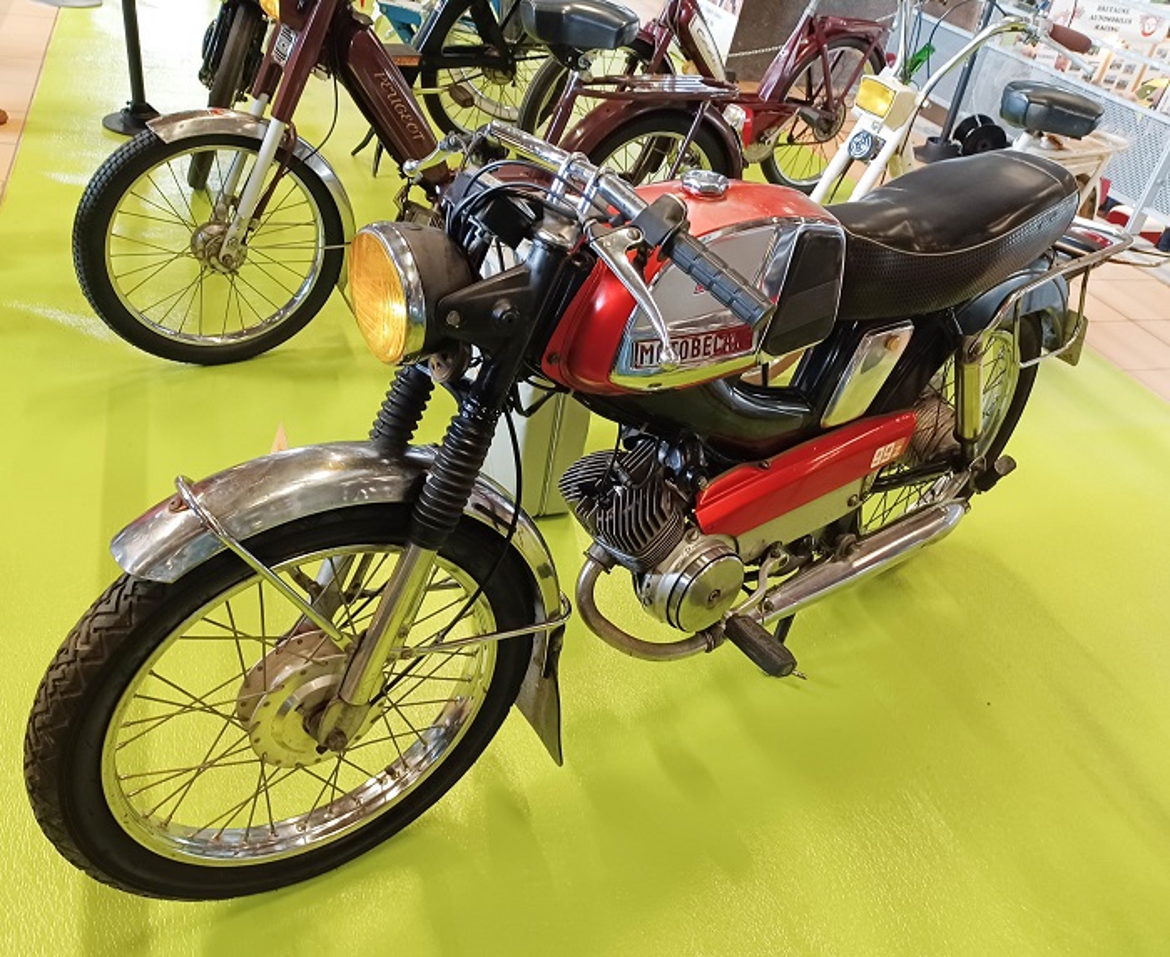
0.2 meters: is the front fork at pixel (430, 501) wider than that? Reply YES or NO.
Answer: NO
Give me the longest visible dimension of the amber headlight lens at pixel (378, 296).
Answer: 0.14 meters
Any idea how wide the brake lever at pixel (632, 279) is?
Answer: 0.02 meters
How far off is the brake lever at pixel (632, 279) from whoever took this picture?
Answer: 1.29 meters
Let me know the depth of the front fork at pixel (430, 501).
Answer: 1.52 meters
